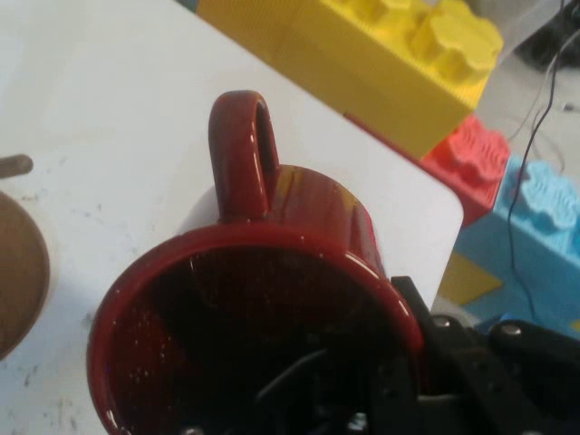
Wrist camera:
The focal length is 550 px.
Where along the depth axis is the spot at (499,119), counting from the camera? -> Maybe 60.6 inches.
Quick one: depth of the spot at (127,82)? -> 19.5 inches from the camera.
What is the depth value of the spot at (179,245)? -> It's 5.2 inches away.
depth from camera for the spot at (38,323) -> Looks like 15.0 inches.
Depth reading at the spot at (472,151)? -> The camera is 37.2 inches from the spot at (472,151).
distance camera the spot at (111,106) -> About 18.9 inches.
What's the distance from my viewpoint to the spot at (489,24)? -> Its depth is about 32.8 inches.
